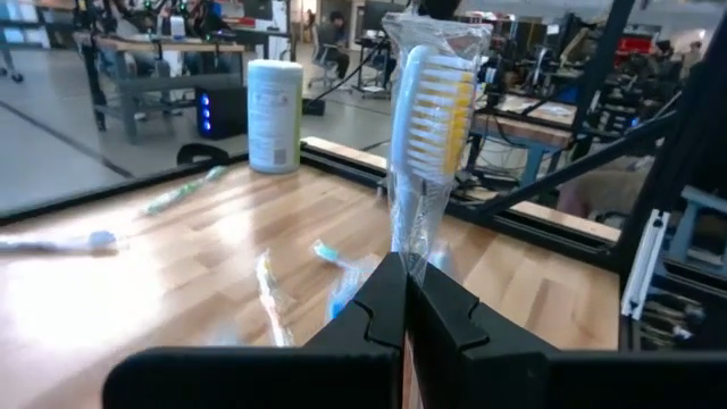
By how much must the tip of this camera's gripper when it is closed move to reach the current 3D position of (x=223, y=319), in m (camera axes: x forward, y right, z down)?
(0.280, -0.162, 0.100)

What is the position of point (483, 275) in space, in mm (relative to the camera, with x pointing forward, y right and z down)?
(519, 166, 96)

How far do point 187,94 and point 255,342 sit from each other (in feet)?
14.087

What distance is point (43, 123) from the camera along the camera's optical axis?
348.9cm

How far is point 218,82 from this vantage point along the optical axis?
388.9cm

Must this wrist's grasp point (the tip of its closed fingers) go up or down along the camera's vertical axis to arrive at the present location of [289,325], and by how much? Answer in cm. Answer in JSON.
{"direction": "down", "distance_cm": 10.7}

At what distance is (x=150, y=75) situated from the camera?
351.7 cm

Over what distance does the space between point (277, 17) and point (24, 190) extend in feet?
11.403

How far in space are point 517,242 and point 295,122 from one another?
0.478 metres

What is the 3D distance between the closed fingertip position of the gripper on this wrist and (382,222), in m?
0.525

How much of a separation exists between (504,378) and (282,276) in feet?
1.463

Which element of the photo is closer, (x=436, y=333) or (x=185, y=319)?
(x=436, y=333)

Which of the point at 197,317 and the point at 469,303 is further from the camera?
the point at 197,317

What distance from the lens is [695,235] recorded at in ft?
5.002

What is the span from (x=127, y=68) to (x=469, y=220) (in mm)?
3732

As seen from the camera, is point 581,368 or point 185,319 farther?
point 185,319

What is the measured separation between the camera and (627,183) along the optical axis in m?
1.570

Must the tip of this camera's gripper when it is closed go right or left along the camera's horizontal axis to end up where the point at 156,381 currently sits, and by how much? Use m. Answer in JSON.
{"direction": "left", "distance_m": 0.031}

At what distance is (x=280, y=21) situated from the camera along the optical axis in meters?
4.706

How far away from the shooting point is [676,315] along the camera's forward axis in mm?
534

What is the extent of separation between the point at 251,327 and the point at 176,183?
1.345 feet

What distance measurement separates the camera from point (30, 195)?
7.342 feet

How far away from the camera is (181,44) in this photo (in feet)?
11.420

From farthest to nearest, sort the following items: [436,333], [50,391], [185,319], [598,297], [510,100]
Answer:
[510,100]
[598,297]
[185,319]
[50,391]
[436,333]

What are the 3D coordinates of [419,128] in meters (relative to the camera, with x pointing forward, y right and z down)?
(0.091, 0.013, -0.019)

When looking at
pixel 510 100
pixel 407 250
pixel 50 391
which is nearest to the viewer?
pixel 407 250

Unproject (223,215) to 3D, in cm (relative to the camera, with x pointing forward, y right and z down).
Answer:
(59.3, -23.0, 1.3)
